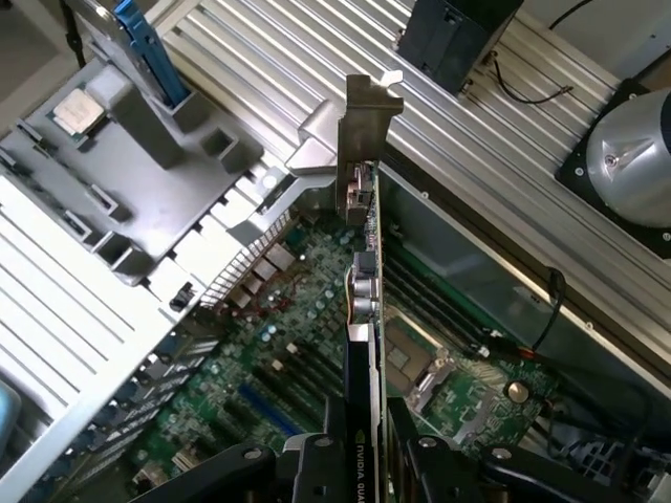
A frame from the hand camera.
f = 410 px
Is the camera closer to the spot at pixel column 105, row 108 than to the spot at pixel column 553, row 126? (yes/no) Yes
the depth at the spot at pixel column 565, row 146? Around 475 millimeters
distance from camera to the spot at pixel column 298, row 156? Around 283 millimeters
